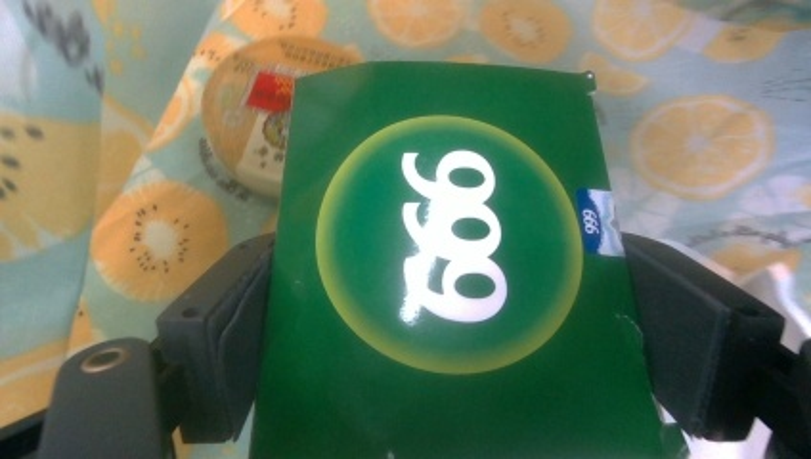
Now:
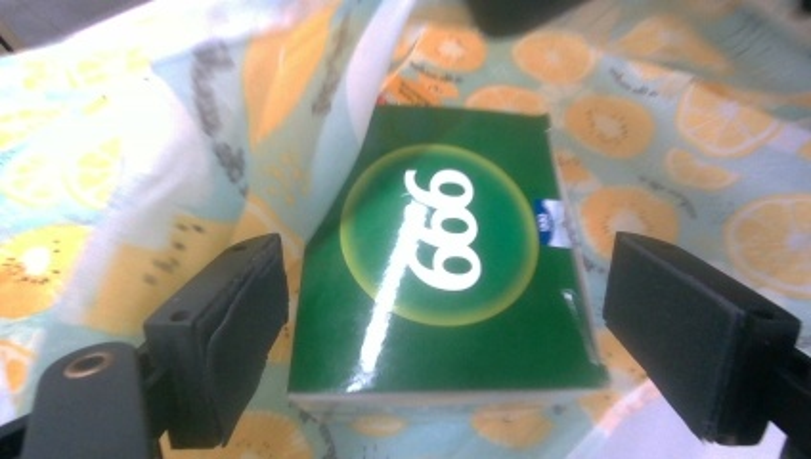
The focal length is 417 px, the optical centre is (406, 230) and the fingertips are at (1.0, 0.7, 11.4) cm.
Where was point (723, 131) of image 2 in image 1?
[637, 32]
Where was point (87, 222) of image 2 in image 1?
out of view
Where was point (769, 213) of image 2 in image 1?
[674, 116]
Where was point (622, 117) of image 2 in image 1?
[539, 19]
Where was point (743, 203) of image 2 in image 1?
[650, 108]
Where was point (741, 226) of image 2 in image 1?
[647, 131]
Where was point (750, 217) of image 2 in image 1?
[656, 121]
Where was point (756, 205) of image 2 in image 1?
[662, 109]
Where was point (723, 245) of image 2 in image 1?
[629, 152]
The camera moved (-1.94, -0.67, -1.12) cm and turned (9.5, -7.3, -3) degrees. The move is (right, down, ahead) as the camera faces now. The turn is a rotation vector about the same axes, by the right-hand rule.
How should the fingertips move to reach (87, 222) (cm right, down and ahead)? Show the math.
In image 1: out of view, so can't triangulate
Depth by eye ~ 18.2 cm
Right of the camera ~ -14.1 cm
Down from the camera ~ -0.3 cm
From the fingertips = (right, down, depth) - fingertips = (-14.1, -0.3, 18.2) - (1.0, 0.7, 11.4) = (-15.1, -1.0, 6.8) cm
Between the fingers? no
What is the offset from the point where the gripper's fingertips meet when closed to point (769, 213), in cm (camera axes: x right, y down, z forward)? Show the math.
In image 1: (674, 116)
Lens distortion: small, but the shift is too small to rely on once the turn is undone
Depth by eye ~ 19.9 cm
Right of the camera ~ 17.6 cm
Down from the camera ~ -0.8 cm
From the fingertips = (right, down, depth) - fingertips = (17.6, -0.8, 19.9) - (1.0, 0.7, 11.4) = (16.6, -1.5, 8.5) cm
Between the fingers? no
